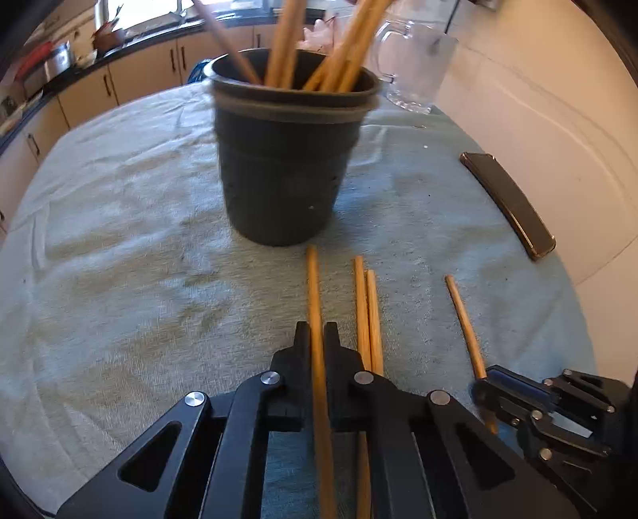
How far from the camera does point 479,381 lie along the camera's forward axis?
11.7 cm

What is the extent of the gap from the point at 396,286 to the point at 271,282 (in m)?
0.077

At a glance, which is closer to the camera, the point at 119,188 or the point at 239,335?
the point at 239,335

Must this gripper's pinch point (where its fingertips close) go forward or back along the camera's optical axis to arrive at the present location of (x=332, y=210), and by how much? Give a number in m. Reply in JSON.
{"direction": "forward", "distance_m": 0.028}

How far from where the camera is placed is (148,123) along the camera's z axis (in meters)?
0.215

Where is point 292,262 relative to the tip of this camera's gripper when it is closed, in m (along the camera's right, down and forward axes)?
(-0.015, -0.037, 0.017)

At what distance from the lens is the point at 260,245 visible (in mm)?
150

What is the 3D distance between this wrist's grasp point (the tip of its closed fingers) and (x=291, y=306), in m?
0.019

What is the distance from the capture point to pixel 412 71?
10.10 inches

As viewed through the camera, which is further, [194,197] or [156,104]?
[156,104]

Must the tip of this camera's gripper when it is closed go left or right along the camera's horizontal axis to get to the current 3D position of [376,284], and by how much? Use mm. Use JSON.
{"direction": "right", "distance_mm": 37}

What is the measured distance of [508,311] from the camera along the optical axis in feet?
0.501

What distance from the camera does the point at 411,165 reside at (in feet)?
0.720

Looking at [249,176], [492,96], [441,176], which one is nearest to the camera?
[249,176]

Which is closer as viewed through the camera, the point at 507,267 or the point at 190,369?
the point at 190,369

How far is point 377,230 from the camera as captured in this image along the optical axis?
17.0 centimetres

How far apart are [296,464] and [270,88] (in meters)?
0.160

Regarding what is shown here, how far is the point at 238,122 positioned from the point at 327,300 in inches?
4.02

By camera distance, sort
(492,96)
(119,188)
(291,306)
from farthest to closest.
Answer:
1. (492,96)
2. (119,188)
3. (291,306)

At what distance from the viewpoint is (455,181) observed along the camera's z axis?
223 mm

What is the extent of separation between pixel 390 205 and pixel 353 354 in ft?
0.424

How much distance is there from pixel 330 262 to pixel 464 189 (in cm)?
18.3

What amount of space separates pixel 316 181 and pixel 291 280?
0.059 metres

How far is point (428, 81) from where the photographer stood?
0.263m

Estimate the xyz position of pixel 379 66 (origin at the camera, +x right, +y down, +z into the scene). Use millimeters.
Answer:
(104, -331, 296)

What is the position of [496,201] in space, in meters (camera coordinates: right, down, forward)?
(0.207, -0.075, 0.220)

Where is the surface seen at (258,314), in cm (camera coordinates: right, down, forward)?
(-3.2, 2.6, 12.9)
